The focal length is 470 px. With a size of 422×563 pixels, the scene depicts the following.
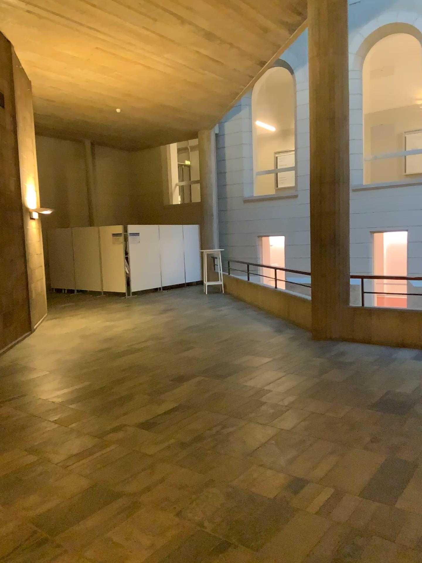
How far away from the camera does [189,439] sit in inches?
139

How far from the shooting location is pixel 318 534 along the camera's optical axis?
7.84 feet

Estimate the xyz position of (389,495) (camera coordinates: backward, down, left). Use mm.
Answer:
(-2713, 1274, -1039)

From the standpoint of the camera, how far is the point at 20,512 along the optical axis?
104 inches

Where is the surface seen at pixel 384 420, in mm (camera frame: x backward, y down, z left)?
(-3771, 1168, -1409)

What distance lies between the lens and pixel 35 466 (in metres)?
3.19

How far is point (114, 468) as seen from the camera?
3121 mm

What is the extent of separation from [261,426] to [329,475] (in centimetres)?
86

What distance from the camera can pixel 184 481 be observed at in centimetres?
293

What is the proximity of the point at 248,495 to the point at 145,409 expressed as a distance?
1.62m

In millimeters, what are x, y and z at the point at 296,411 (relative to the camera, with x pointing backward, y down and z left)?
(-4023, 1170, -746)

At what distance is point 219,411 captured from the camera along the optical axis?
13.4 ft

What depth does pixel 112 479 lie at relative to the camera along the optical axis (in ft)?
9.78

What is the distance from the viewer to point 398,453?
3.21 meters
